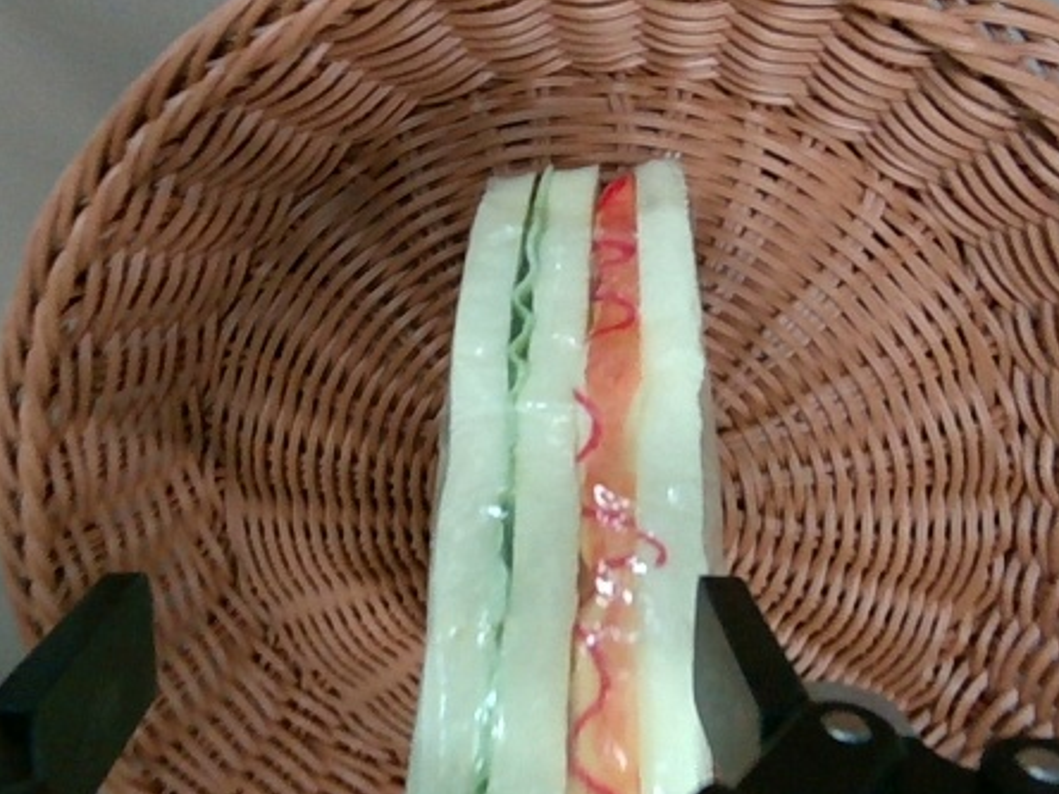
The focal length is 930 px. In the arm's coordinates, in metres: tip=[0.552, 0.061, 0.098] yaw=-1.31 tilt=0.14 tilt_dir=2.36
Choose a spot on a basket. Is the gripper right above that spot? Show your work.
Basket: pixel (979, 294)
Where the gripper would land: (437, 571)
Offset right in the image ≈ 0.122 m
Offset up in the image ≈ 0.034 m
Image right, in the arm's axes = (cos(yaw), sin(yaw)) = (cos(-1.31), sin(-1.31)) = (0.258, -0.966)
Image up, in the arm's axes = (-sin(yaw), cos(yaw)) = (0.966, 0.258)
Move = offset right · image right + offset up · image up = 0.122 · (0.258, -0.966) + 0.034 · (0.966, 0.258) = (0.064, -0.109) m
New position = tip + move = (0.552, 0.061) + (0.064, -0.109) = (0.616, -0.048) m
Length of the move = √(0.064² + (-0.109)²) = 0.126 m
Lined up (within 0.02 m)? 0.126 ≥ 0.02, so no
